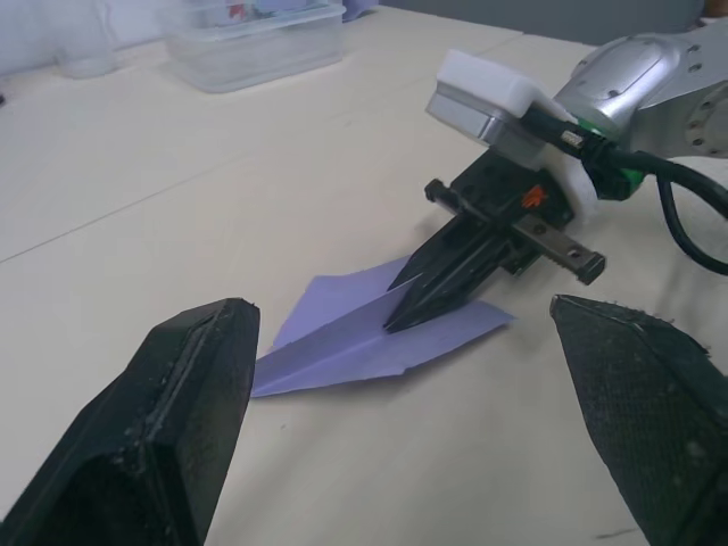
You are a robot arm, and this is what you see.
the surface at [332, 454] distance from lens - 18.3 centimetres.
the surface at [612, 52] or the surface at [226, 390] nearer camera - The surface at [226, 390].
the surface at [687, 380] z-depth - 6.1 centimetres.
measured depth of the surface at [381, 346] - 21.2 centimetres.
